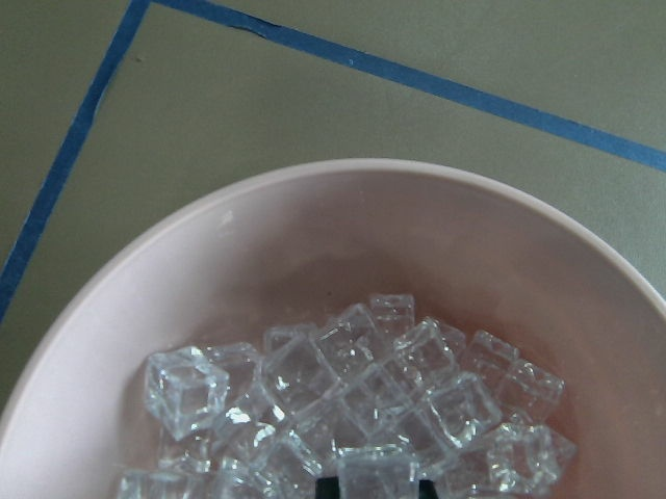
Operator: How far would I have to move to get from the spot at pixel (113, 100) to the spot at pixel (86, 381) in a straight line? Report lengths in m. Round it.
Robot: 0.15 m.
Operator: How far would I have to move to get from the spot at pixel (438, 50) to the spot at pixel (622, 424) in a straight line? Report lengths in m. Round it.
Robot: 0.19 m.
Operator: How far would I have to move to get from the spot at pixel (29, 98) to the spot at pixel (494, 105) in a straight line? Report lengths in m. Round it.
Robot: 0.23 m.
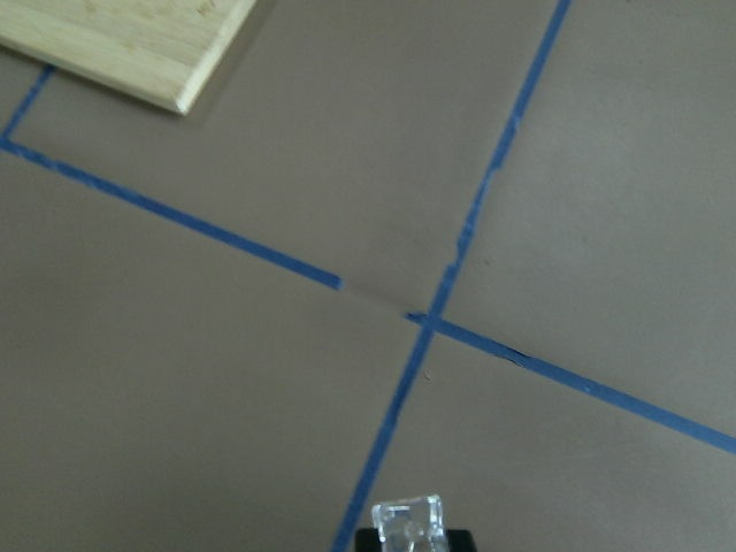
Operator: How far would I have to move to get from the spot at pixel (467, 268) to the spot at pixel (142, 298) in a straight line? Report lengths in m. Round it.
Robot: 0.25 m.
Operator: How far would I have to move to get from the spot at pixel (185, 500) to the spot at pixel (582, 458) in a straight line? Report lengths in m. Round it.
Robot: 0.27 m.
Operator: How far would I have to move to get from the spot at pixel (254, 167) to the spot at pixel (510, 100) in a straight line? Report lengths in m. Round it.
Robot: 0.21 m.
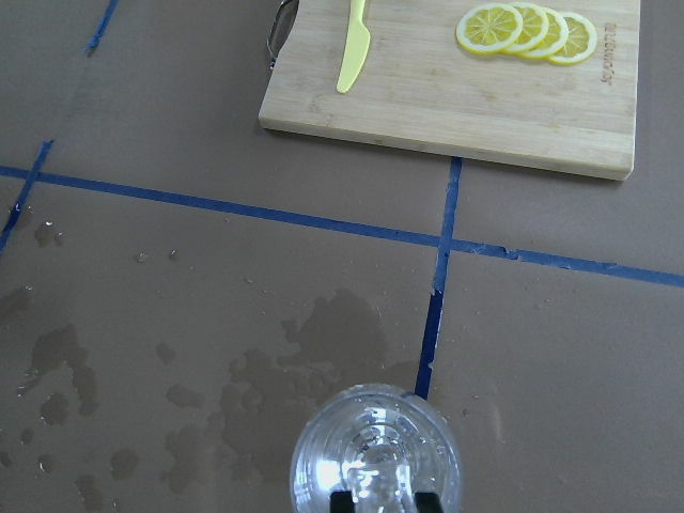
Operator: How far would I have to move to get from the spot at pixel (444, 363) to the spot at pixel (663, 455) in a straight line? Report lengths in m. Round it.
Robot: 0.16 m.
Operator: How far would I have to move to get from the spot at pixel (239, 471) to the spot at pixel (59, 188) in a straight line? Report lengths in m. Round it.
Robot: 0.32 m.
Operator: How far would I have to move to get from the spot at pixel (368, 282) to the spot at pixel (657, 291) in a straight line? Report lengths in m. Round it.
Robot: 0.23 m.
